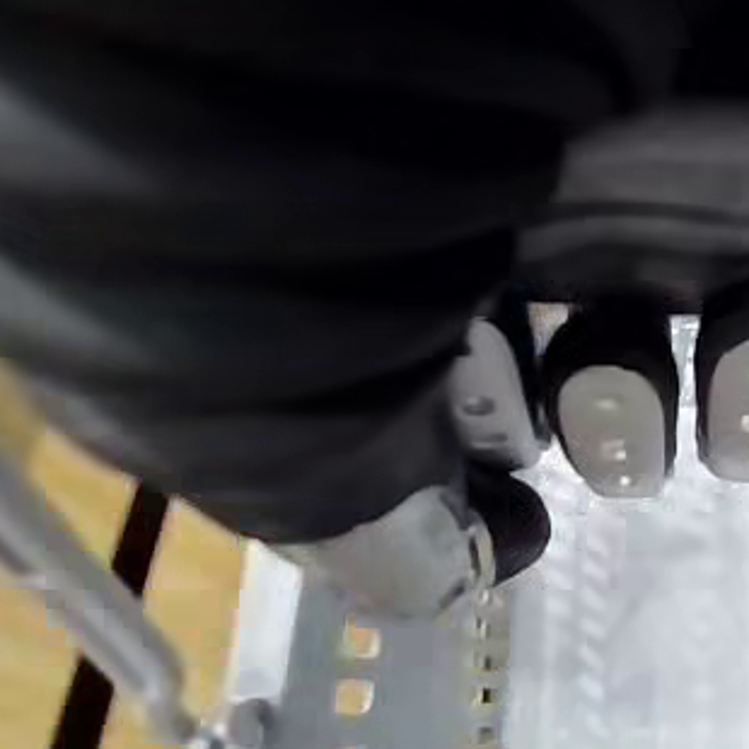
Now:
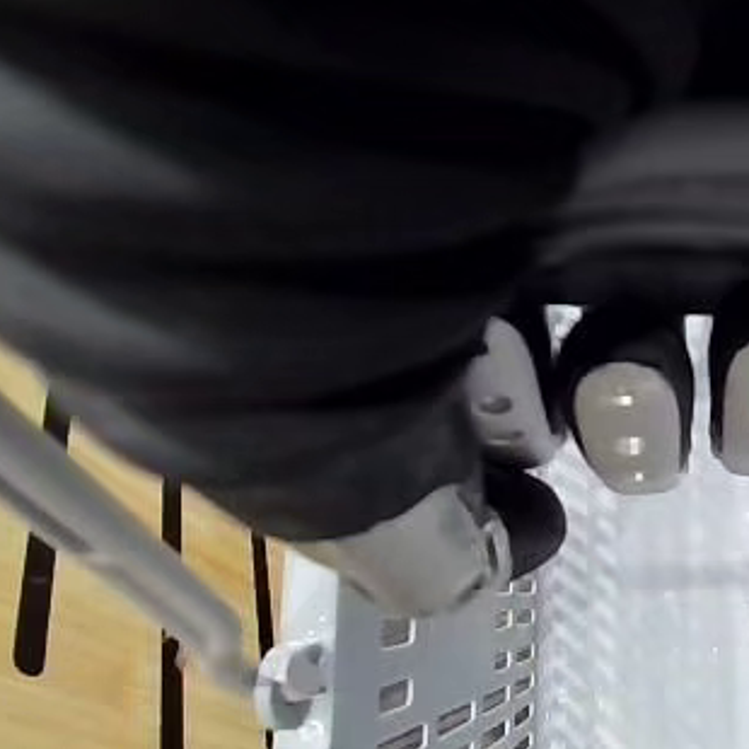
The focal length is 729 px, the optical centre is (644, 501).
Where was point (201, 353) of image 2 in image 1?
on the gripper
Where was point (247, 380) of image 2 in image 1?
on the gripper
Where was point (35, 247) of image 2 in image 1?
on the gripper
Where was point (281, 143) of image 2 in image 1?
on the gripper
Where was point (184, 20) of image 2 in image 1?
on the gripper
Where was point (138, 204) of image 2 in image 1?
on the gripper
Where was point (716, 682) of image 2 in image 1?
out of view
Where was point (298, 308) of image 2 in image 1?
on the gripper
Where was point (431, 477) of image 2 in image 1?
on the gripper
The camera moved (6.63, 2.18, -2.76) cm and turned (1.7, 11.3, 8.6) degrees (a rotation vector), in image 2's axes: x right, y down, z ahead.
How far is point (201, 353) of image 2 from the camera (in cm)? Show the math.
In image 1: it moves with the camera, so can't triangulate
Depth by eye ≈ 5.1 cm
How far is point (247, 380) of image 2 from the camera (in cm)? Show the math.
In image 1: it moves with the camera, so can't triangulate
Depth by eye ≈ 5.4 cm
